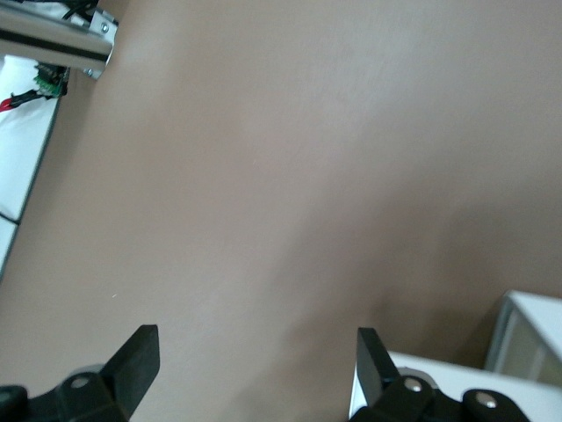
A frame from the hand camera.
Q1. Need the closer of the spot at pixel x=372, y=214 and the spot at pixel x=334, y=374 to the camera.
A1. the spot at pixel x=372, y=214

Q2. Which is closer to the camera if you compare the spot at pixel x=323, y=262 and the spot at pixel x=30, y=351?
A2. the spot at pixel x=323, y=262

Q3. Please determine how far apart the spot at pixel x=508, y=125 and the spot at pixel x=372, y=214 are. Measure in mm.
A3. 166 mm

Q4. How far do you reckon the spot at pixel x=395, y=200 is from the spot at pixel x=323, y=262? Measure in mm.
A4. 118 mm

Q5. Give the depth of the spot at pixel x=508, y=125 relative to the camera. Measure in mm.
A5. 345 mm

